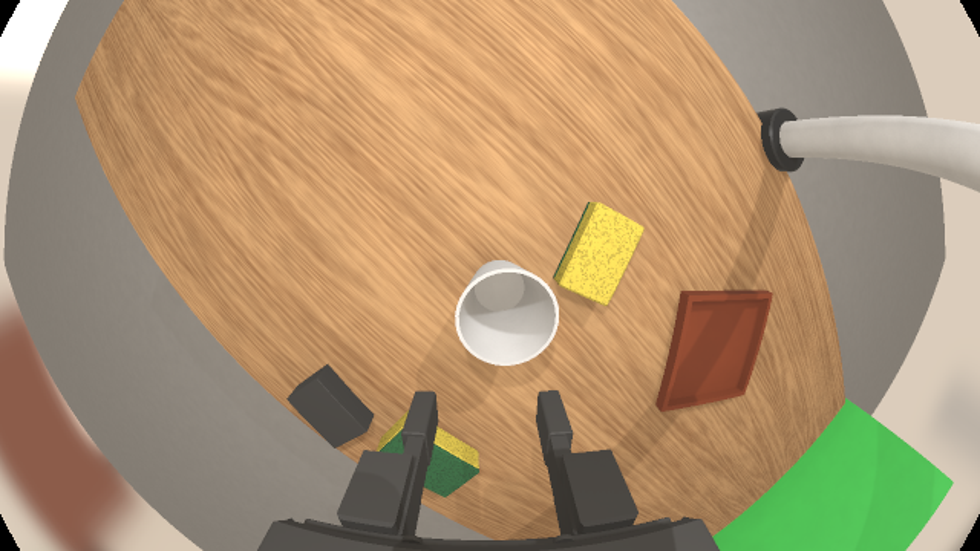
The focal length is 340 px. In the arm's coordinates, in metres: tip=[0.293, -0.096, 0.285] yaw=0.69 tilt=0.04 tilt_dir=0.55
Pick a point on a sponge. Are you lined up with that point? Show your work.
Sponge: at (597, 253)
Where the gripper would land: (479, 277)
Error right in the image ≈ 0.116 m
Error up in the image ≈ 0.030 m
Image right, in the arm's axes = (cos(yaw), sin(yaw)) = (cos(0.69), sin(0.69)) = (0.771, 0.637)
Image up, in the arm's axes = (-sin(yaw), cos(yaw)) = (-0.637, 0.771)
Move = error right × image right + error up × image up = 0.116 × (0.771, 0.637) + 0.030 × (-0.637, 0.771) = (0.070, 0.097) m
New position = tip + move = (0.293, -0.096) + (0.070, 0.097) = (0.363, 0.001) m
Distance to move = √(0.070² + 0.097²) = 0.120 m
Lined up (within 0.02 m)? 0.120 ≥ 0.02, so no
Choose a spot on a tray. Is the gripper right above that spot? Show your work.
Tray: at (712, 346)
Where the gripper would land: (479, 277)
Error right in the image ≈ 0.318 m
Error up in the image ≈ -0.102 m
Image right, in the arm's axes = (cos(yaw), sin(yaw)) = (cos(0.69), sin(0.69)) = (0.771, 0.637)
Image up, in the arm's axes = (-sin(yaw), cos(yaw)) = (-0.637, 0.771)
Move = error right × image right + error up × image up = 0.318 × (0.771, 0.637) + (-0.102) × (-0.637, 0.771) = (0.310, 0.124) m
New position = tip + move = (0.293, -0.096) + (0.310, 0.124) = (0.603, 0.028) m
Distance to move = √(0.310² + 0.124²) = 0.334 m
Lined up (within 0.02 m)? 0.334 ≥ 0.02, so no
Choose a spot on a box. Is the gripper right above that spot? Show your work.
Box: at (331, 407)
Where the gripper would land: (479, 277)
Error right in the image ≈ -0.175 m
Error up in the image ≈ -0.147 m
Image right, in the arm's axes = (cos(yaw), sin(yaw)) = (cos(0.69), sin(0.69)) = (0.771, 0.637)
Image up, in the arm's axes = (-sin(yaw), cos(yaw)) = (-0.637, 0.771)
Move = error right × image right + error up × image up = -0.175 × (0.771, 0.637) + (-0.147) × (-0.637, 0.771) = (-0.041, -0.225) m
New position = tip + move = (0.293, -0.096) + (-0.041, -0.225) = (0.252, -0.321) m
Distance to move = √((-0.041)² + (-0.225)²) = 0.229 m
Lined up (within 0.02 m)? 0.229 ≥ 0.02, so no
